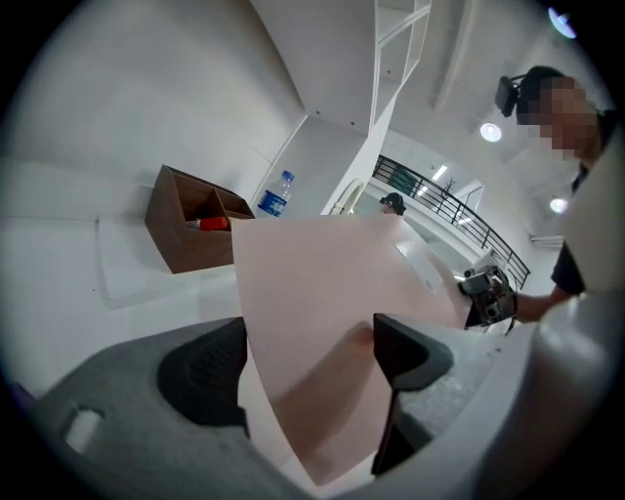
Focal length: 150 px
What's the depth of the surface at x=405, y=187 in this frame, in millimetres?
3967 millimetres
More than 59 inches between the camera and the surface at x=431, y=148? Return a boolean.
true
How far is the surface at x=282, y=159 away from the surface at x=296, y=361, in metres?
0.553 metres
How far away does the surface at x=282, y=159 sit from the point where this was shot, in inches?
18.5 inches
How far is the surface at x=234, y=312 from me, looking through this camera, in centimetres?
19.2 centimetres
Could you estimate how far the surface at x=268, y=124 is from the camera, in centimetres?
36.2 centimetres
